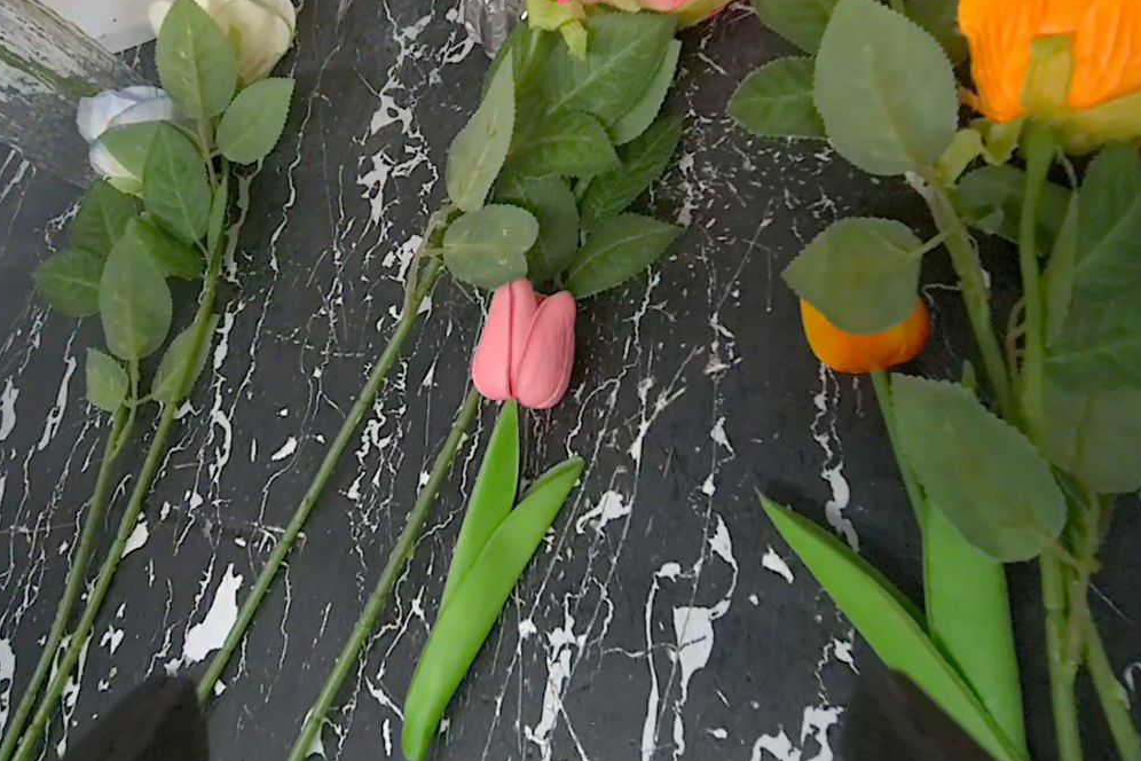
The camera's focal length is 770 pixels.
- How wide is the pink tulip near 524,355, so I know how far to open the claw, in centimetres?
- around 3.4 centimetres
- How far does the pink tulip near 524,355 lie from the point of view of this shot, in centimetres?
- around 28.2 centimetres
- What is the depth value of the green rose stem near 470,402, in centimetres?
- around 31.2 centimetres
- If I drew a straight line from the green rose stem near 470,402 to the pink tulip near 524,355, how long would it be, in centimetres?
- around 4.3 centimetres
